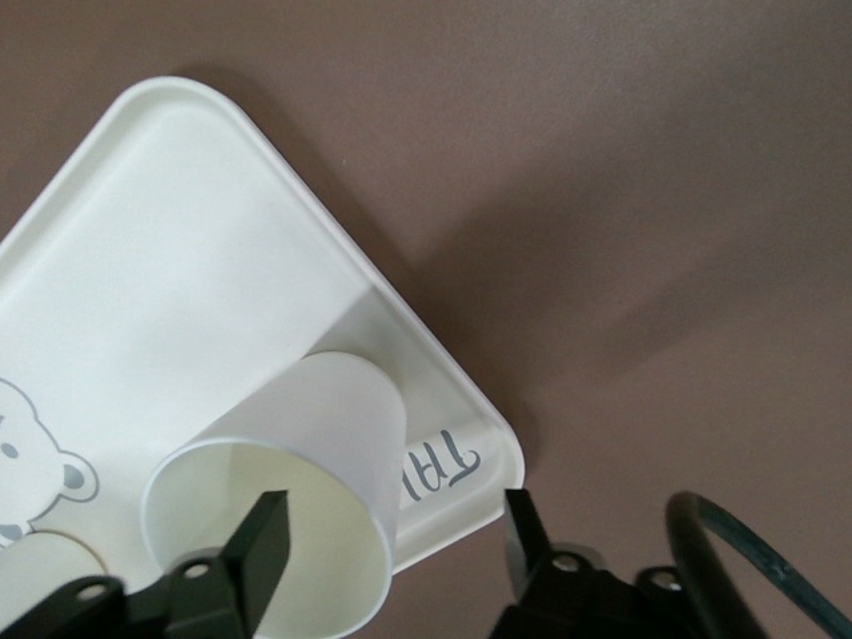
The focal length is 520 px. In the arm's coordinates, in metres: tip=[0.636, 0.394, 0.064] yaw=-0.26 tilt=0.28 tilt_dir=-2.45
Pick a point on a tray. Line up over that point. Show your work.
Tray: pixel (172, 241)
Going straight down, the gripper lands at: (394, 509)
Error right in the picture ≈ -0.104 m
Error up in the picture ≈ 0.073 m
Picture right, in the arm's axes = (cos(yaw), sin(yaw)) = (cos(-0.26), sin(-0.26)) = (0.966, -0.257)
Picture up, in the arm's axes = (-sin(yaw), cos(yaw)) = (0.257, 0.966)
Move = error right × picture right + error up × picture up = -0.104 × (0.966, -0.257) + 0.073 × (0.257, 0.966) = (-0.082, 0.097) m
New position = tip + move = (0.636, 0.394) + (-0.082, 0.097) = (0.554, 0.491) m
Length of the move = √((-0.082)² + 0.097²) = 0.127 m
Lined up before the move (within 0.02 m)? 0.127 ≥ 0.02, so no
